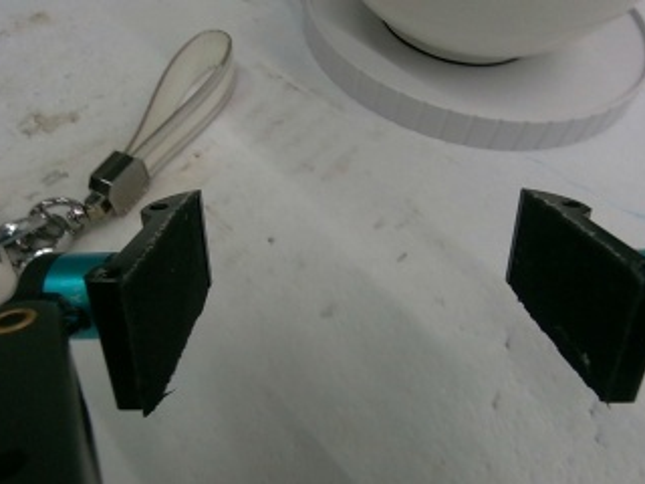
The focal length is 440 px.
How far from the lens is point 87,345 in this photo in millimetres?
115

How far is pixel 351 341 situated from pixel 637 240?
0.11m

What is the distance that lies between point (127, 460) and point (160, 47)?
6.86 inches

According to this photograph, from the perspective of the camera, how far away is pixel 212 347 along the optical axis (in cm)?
12.7

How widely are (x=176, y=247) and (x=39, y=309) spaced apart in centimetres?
2.6

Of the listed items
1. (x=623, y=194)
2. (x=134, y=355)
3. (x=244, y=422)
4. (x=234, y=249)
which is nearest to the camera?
(x=134, y=355)

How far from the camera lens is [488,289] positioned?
143 millimetres

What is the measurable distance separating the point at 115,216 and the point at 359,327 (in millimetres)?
90

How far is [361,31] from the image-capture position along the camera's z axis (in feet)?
0.64

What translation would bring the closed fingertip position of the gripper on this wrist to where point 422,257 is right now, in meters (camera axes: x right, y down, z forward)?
(0.025, -0.001, 0.036)

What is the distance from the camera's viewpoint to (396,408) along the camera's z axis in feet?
0.40

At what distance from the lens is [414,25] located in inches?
6.48

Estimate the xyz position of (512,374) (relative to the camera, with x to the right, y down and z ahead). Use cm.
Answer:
(5.6, 3.9, 12.8)

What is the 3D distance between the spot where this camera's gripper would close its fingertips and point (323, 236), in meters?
0.04

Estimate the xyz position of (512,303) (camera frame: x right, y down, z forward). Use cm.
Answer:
(6.2, 2.0, 14.1)

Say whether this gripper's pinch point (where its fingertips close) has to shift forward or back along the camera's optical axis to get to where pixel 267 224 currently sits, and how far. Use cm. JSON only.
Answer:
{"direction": "forward", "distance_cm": 3.9}

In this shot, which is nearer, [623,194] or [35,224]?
[35,224]

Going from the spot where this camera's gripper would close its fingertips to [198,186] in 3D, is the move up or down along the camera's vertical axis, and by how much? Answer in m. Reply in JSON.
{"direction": "up", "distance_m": 0.026}

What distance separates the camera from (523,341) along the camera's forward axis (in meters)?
0.13

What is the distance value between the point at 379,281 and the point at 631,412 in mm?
81

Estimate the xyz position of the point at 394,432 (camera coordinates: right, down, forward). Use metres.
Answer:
(0.019, 0.051, 0.117)

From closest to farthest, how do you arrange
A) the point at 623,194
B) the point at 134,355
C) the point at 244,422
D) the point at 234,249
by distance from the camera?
the point at 134,355 → the point at 244,422 → the point at 234,249 → the point at 623,194

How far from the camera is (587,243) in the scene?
0.255 ft

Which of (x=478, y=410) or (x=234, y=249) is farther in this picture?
(x=234, y=249)

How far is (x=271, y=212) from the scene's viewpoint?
154 mm

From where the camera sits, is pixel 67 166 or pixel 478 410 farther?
pixel 67 166
